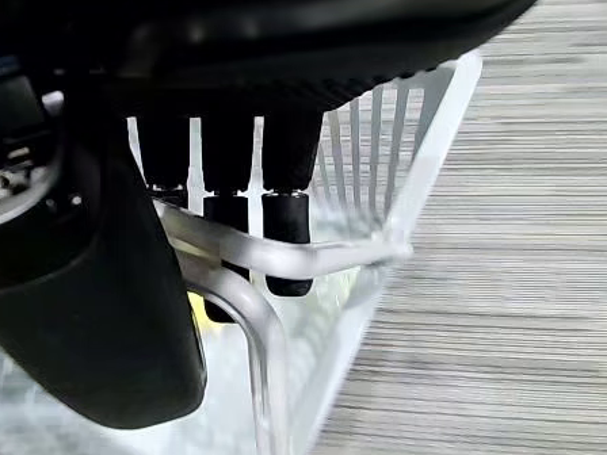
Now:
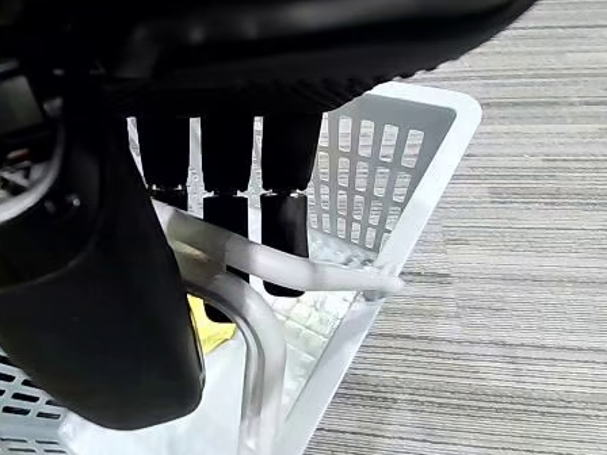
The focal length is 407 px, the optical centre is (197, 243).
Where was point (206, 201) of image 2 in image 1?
on the gripper
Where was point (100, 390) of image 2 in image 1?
on the gripper
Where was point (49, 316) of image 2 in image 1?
on the gripper
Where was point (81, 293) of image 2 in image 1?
on the gripper
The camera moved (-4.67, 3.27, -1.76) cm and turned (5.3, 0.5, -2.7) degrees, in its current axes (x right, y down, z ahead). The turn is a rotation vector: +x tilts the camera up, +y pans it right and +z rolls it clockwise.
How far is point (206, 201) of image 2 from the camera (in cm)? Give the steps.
Match in image 1: it moves with the camera, so can't triangulate
Depth by eye ≈ 12.9 cm
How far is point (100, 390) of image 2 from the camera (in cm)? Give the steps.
Match in image 1: it moves with the camera, so can't triangulate
Depth by eye ≈ 8.3 cm
